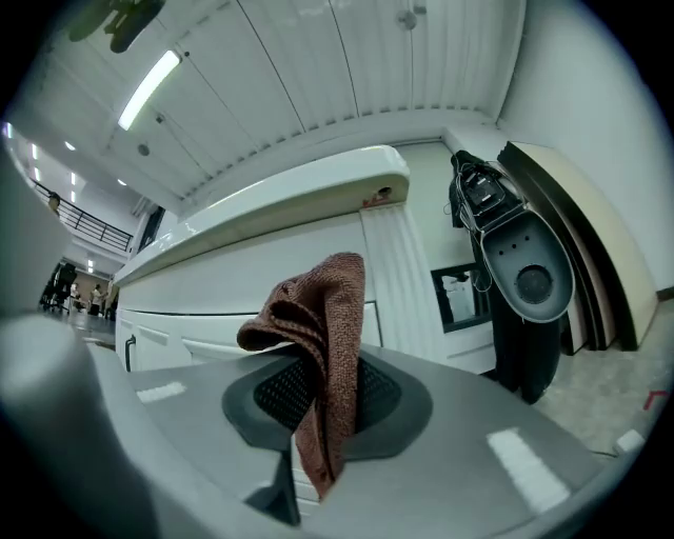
### Need the farther of the spot at <333, 187> and the spot at <248, 151> from the camera.
the spot at <248, 151>

### Distance of the spot at <393, 331> from camera < 0.08 m? Return a boolean.
false

### I want to know how far the spot at <383, 323> is from the spot at <407, 265>.
~0.05 m

### Which of the spot at <351, 285> and the spot at <443, 317> is at the front, depth-wise?
the spot at <351, 285>

